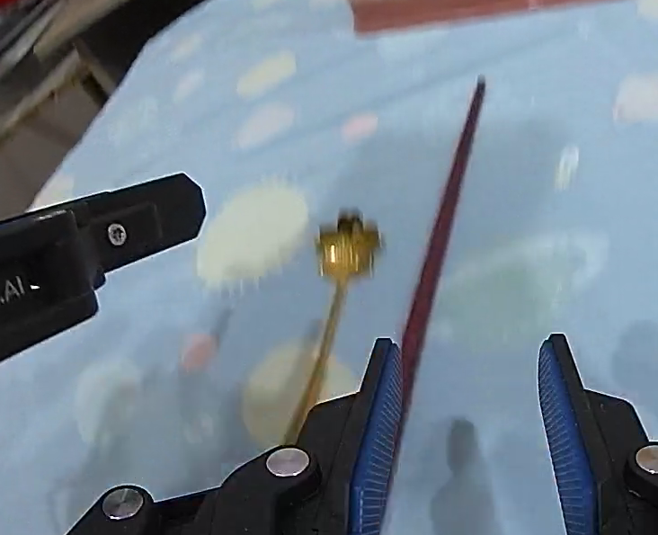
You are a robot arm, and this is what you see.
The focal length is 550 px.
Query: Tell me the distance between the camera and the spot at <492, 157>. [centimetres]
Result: 22.4cm
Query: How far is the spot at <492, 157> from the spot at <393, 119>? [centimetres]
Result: 6.5cm
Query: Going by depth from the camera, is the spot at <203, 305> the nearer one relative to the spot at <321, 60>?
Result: yes
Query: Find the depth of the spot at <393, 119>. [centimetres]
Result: 27.0cm
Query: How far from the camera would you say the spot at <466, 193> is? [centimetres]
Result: 21.8cm
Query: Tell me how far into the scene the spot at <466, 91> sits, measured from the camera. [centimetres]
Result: 25.8cm
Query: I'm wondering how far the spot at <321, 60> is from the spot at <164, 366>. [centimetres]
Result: 21.3cm
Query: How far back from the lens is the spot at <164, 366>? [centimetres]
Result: 24.0cm
